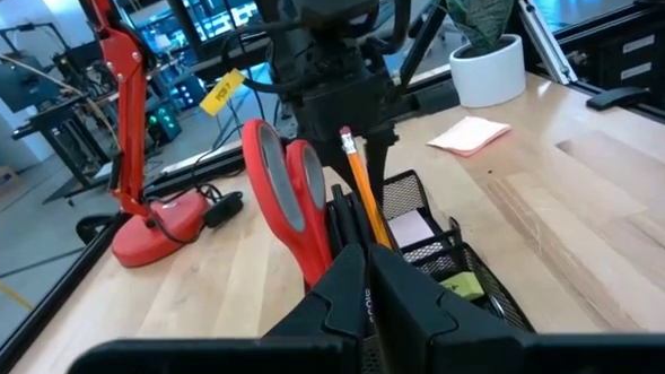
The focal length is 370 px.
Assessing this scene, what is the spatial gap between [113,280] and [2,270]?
11.428 feet

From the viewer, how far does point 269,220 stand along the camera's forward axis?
0.563ft

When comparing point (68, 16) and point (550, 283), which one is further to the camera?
point (68, 16)

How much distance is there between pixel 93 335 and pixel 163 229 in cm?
13.3

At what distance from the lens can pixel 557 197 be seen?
1.062 ft

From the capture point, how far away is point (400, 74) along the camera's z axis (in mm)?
598

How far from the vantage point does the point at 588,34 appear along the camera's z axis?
0.576 meters

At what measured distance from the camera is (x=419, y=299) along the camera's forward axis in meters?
0.070

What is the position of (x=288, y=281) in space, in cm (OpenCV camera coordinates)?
(-4.3, 9.2, 35.2)

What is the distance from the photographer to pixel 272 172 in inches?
6.99

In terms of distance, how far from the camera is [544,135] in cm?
41.4

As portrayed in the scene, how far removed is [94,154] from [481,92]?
4.155 metres

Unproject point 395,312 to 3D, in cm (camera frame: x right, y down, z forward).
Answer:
(1.3, 2.7, 7.7)

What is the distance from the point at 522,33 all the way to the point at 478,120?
180mm

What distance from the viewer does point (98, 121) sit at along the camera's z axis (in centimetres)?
373.4

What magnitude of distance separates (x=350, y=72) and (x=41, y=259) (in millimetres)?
3530

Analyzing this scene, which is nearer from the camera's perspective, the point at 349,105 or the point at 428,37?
the point at 349,105

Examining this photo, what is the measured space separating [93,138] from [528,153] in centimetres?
423.4

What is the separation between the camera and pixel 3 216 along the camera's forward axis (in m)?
4.270

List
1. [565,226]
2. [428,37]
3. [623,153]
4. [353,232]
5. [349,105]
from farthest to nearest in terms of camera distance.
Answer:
[428,37] > [623,153] > [565,226] > [349,105] > [353,232]

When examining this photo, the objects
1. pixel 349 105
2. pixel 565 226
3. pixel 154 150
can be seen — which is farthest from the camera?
pixel 154 150

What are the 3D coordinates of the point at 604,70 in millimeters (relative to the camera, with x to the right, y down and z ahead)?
(440, -188, 594)

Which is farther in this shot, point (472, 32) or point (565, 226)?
point (472, 32)
